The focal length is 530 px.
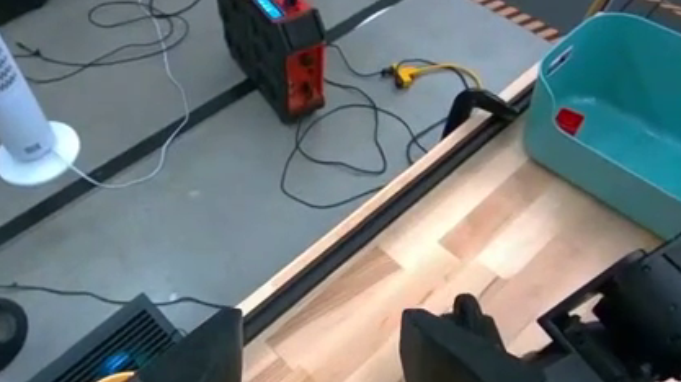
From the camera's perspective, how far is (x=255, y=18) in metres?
1.742

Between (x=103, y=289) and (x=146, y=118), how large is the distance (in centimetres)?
70.9

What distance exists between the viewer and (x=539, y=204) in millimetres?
673

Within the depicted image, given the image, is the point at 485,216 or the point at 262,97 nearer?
the point at 485,216

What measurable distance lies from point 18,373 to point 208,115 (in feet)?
3.503

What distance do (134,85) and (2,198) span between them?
2.142ft

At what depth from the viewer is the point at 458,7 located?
237.2cm

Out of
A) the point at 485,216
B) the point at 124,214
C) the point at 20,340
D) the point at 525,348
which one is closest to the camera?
the point at 525,348

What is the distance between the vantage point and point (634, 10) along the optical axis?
7.577ft

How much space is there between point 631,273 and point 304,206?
1.404 meters

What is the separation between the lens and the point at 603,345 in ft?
1.085

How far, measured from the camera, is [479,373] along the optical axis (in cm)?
7.6

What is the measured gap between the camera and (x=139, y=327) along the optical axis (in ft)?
2.840

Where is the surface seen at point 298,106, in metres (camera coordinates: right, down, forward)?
(-0.153, -0.288, 1.856)

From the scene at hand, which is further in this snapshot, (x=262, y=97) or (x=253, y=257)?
(x=262, y=97)

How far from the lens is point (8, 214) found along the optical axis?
162.7 cm

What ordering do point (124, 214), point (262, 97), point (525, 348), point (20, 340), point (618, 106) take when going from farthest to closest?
point (262, 97) > point (124, 214) > point (20, 340) > point (618, 106) > point (525, 348)

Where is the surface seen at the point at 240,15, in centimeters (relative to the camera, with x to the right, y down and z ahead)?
(-34.8, -60.0, 184.2)

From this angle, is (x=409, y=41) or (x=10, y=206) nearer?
(x=10, y=206)

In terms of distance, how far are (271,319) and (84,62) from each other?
1.947 meters

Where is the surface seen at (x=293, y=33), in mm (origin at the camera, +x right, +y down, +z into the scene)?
(-150, -476, 1647)

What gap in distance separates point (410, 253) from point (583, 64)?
1.152ft

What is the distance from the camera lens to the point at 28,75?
2045mm
